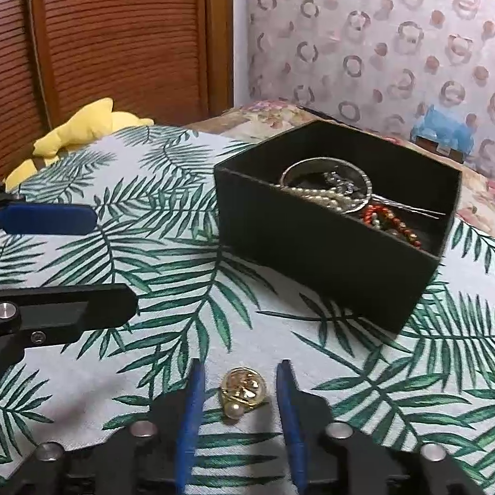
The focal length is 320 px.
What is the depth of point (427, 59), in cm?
119.7
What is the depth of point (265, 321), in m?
0.167
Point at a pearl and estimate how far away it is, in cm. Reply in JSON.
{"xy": [242, 393], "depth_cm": 13.6}
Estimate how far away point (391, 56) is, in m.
1.312
